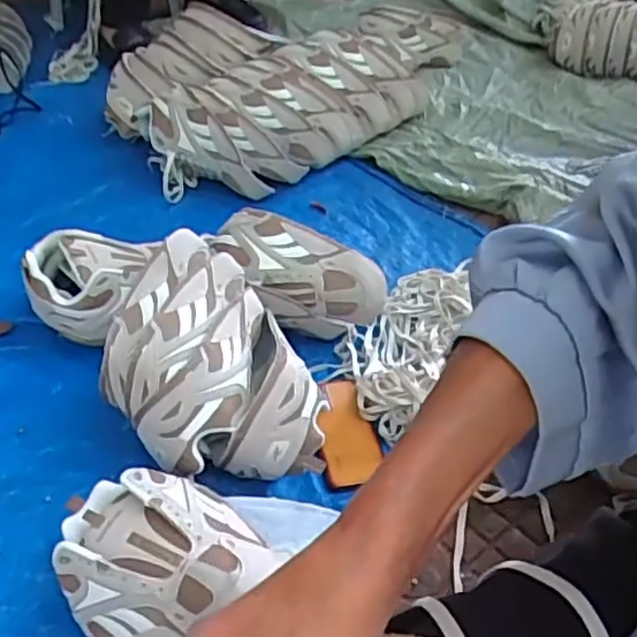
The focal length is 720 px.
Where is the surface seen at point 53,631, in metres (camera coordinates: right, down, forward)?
(-0.254, 0.301, 0.683)

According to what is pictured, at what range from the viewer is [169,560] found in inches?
24.41

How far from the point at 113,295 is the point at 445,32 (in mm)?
1086

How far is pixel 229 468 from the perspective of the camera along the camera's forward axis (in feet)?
2.62

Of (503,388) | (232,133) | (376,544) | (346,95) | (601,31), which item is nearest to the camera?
(376,544)

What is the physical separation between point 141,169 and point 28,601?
802 mm

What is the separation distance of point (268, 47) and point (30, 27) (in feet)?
2.13

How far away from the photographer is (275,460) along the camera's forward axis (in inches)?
30.44

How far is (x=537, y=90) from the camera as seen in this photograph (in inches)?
63.68

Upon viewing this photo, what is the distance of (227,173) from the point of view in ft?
4.08

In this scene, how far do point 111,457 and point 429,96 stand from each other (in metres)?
1.03

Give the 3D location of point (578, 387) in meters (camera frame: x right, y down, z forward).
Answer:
(0.121, 0.032, 0.331)

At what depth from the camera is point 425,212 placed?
126.1 cm

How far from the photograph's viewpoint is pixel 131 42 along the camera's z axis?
60.23 inches

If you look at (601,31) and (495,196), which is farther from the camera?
(601,31)

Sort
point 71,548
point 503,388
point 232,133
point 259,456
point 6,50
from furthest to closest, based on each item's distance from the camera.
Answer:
1. point 6,50
2. point 232,133
3. point 259,456
4. point 71,548
5. point 503,388

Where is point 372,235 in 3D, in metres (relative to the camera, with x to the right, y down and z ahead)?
(0.092, -0.141, 1.217)

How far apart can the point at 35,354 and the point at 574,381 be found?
2.697 feet

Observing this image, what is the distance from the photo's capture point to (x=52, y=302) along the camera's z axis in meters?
0.92

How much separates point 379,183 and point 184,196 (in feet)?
1.16

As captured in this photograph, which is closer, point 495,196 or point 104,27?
point 495,196

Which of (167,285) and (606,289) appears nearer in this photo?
(606,289)

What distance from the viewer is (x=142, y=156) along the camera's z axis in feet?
4.31
